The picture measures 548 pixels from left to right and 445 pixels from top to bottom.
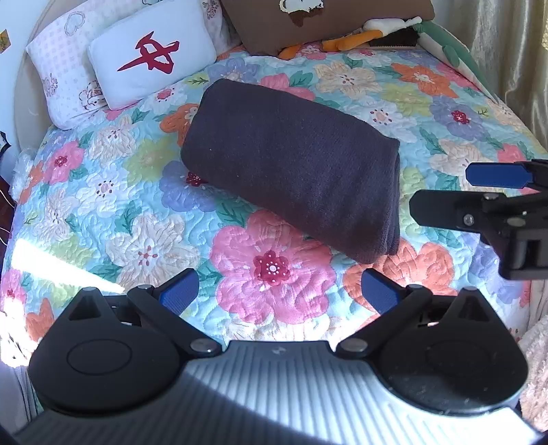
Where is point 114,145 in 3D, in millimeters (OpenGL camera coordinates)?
(-380, 156, -500)

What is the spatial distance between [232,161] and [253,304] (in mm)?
187

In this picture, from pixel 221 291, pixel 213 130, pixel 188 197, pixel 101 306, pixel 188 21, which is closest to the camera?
pixel 101 306

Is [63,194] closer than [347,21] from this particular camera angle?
Yes

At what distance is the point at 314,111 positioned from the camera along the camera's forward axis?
355 millimetres

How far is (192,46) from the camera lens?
1.780 feet

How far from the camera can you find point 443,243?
1.006ft

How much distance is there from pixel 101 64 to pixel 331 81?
23.88 inches

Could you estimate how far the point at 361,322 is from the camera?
0.873 feet

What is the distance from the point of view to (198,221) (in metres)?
0.375

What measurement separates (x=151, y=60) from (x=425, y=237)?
711 millimetres

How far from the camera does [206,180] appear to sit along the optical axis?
38.0 cm

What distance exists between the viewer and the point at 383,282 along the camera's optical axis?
114 mm

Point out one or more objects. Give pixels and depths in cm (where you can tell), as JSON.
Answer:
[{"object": "dark folded garment", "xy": [295, 167], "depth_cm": 30.7}, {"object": "pink patterned pillow", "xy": [58, 64]}, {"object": "brown pillow", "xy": [329, 23], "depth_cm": 55.6}]

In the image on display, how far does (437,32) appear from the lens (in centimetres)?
53.0

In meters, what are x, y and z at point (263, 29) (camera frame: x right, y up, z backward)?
(-0.036, 0.489, -0.560)

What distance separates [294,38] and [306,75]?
151 millimetres

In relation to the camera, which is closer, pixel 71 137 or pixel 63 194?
pixel 63 194
